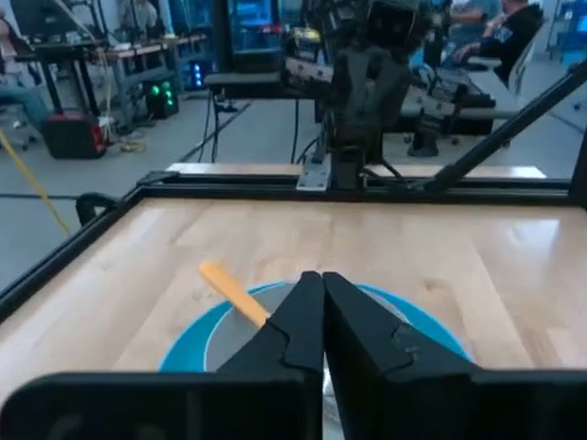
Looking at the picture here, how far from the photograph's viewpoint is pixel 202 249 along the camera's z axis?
21.44 inches

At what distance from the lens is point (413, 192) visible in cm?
63.8

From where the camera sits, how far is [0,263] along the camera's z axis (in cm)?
213.4

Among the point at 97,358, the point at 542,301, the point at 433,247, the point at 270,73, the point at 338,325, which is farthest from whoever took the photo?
the point at 270,73

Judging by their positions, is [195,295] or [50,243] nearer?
[195,295]

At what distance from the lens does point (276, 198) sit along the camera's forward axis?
67.6 cm

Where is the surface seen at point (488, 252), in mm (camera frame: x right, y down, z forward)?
(248, 41, 505)

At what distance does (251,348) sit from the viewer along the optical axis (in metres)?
0.06

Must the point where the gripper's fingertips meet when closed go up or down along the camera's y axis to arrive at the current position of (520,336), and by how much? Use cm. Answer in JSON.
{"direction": "down", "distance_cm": 9.1}

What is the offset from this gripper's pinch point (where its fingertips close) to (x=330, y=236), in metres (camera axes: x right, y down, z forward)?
(0.044, 0.003, 0.454)

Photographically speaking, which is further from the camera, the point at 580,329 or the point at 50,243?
the point at 50,243

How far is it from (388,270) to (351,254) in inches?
2.18

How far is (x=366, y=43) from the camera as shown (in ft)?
1.26

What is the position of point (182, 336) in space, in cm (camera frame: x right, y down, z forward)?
(-9.8, 10.4, 34.8)

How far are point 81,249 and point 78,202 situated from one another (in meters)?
0.14

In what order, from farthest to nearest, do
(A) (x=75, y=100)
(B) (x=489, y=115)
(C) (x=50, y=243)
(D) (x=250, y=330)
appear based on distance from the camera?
(A) (x=75, y=100) > (C) (x=50, y=243) > (B) (x=489, y=115) > (D) (x=250, y=330)

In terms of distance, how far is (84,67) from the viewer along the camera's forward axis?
3990mm

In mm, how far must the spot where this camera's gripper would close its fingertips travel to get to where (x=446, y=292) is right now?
373

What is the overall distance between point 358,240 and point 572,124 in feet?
14.16

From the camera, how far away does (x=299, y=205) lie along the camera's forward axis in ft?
2.15

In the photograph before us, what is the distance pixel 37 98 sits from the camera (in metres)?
3.94

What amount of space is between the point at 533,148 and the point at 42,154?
14.907 ft

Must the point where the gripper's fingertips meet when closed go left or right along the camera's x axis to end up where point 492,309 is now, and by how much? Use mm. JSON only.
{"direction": "right", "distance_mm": 198}

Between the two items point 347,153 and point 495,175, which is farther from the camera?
point 495,175

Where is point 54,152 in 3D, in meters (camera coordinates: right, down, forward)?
(-2.262, -0.641, 3.690)

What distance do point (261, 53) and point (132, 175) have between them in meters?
2.54

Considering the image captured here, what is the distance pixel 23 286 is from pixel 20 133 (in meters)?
4.95
